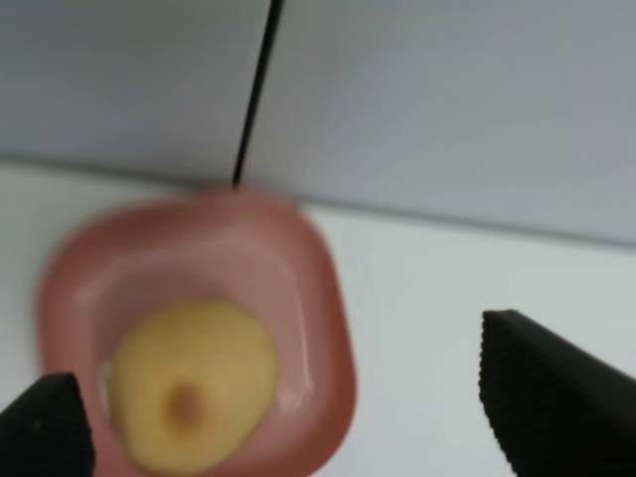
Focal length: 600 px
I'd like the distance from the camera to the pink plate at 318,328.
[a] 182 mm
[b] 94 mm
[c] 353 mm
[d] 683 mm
c
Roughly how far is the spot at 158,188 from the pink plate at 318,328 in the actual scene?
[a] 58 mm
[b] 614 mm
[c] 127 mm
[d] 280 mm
c
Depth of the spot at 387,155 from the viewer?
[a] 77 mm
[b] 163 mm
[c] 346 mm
c
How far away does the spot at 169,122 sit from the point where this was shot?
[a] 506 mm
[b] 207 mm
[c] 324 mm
c
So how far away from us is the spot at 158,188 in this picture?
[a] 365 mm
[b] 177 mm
a
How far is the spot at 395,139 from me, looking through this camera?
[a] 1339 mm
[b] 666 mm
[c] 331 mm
c
